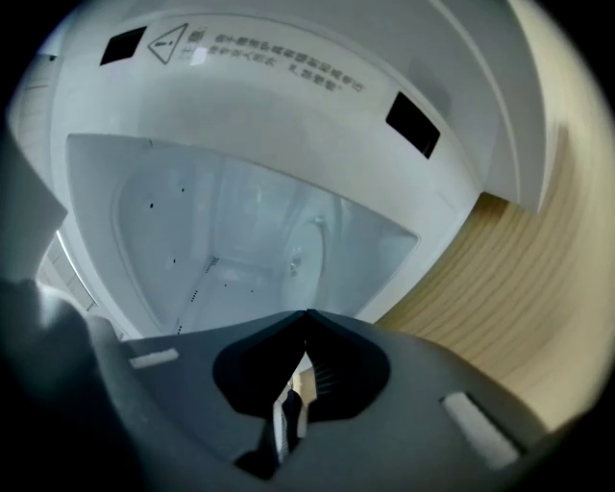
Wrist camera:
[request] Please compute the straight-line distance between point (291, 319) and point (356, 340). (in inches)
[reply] The distance is about 1.7 inches.
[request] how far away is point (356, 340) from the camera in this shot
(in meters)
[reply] 0.063 meters.
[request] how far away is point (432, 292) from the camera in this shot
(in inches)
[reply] Point (432, 292) sits about 3.1 inches away.
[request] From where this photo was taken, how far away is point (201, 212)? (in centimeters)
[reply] It's about 23.0 centimeters away.
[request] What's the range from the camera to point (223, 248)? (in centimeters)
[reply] The depth is 31.8 centimeters.
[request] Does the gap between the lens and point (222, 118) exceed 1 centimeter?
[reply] yes
